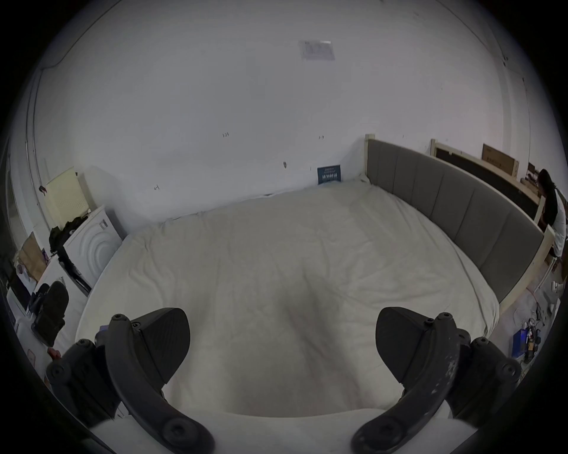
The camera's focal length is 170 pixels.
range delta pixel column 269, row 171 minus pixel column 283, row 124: 161 mm
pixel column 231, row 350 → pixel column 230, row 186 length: 992 mm
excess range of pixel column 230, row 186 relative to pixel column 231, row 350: 747 mm
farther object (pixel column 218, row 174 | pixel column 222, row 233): Pixel column 218, row 174
